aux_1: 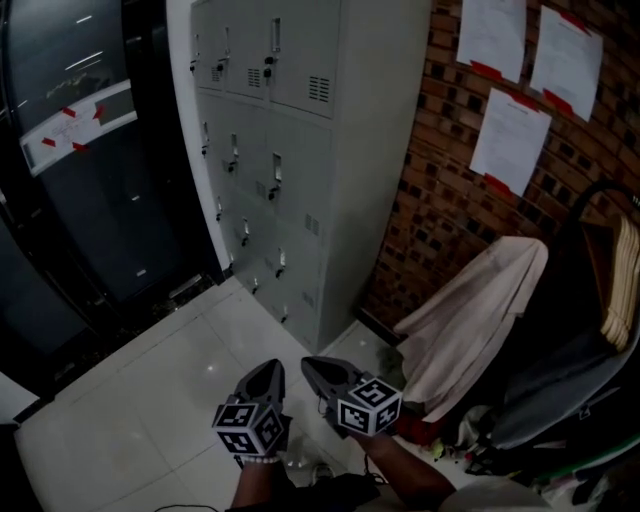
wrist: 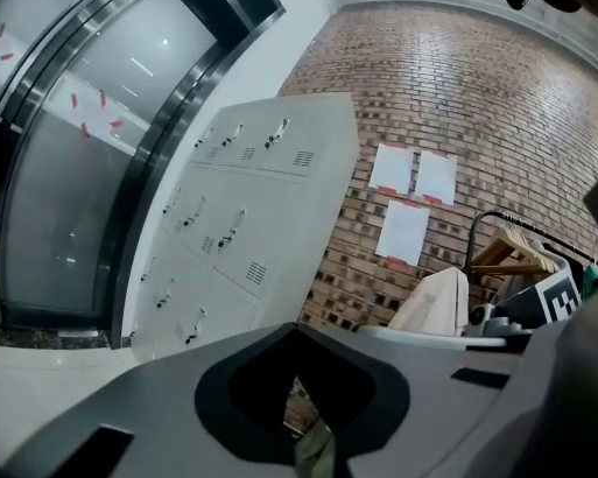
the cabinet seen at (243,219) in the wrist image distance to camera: 0.665 metres
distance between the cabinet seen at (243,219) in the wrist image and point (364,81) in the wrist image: 1.506 metres
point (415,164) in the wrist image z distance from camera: 0.842 metres
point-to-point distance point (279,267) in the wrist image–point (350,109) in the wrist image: 0.759 metres
